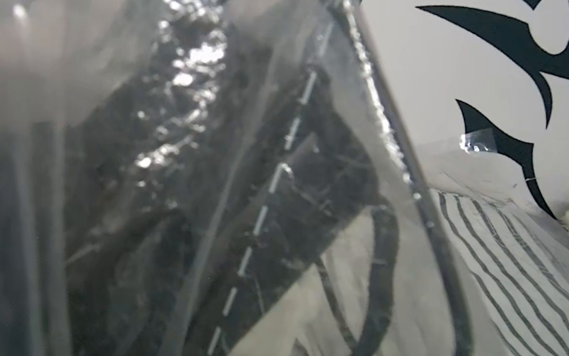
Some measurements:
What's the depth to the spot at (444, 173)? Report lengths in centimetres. I'd say 56.8 centimetres.
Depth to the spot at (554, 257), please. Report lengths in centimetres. Estimated at 50.6 centimetres.
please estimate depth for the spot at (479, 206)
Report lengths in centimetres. 53.8 centimetres, roughly.
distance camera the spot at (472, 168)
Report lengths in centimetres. Maybe 57.8 centimetres.
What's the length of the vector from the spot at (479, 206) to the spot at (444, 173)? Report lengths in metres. Somewhere around 0.050 metres.
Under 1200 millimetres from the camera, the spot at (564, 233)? Yes
